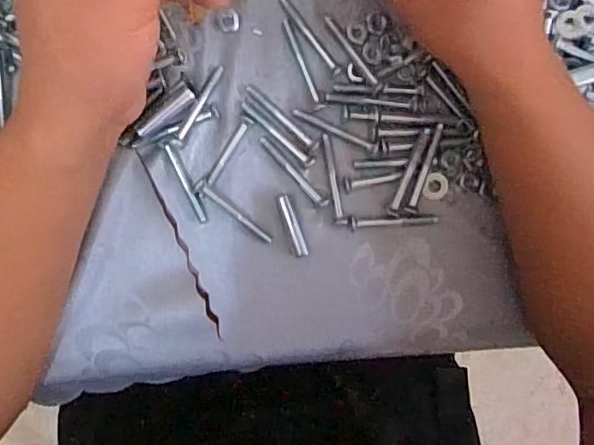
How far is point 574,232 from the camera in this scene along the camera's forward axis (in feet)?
1.036

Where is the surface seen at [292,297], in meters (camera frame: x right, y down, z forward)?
(-0.003, 0.047, 0.365)

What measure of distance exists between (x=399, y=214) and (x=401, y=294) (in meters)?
0.053

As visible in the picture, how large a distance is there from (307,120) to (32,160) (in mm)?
158

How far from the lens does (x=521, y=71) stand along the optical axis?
289mm

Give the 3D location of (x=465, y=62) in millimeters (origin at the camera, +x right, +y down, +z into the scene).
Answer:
(84, -80, 293)

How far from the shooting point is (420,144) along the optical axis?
350 mm

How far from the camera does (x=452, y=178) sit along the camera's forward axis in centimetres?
36.5

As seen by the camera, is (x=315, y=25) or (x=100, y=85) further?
(x=315, y=25)

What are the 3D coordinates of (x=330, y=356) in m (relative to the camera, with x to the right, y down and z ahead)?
(0.022, 0.086, 0.373)

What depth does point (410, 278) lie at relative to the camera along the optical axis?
36.9cm

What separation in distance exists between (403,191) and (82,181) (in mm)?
183

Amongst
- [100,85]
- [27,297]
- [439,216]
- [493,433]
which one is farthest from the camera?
[493,433]

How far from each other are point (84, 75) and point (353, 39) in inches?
6.62

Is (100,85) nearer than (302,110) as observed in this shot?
Yes

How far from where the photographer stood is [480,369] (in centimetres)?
118.7

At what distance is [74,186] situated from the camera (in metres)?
0.287

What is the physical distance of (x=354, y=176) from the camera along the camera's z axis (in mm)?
361

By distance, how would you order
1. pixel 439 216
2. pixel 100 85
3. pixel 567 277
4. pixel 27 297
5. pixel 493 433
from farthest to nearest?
1. pixel 493 433
2. pixel 439 216
3. pixel 567 277
4. pixel 27 297
5. pixel 100 85

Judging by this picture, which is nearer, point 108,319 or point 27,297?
point 27,297

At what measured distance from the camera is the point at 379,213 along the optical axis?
1.176ft

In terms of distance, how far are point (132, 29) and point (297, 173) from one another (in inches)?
5.41

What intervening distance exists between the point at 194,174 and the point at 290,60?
0.090 m
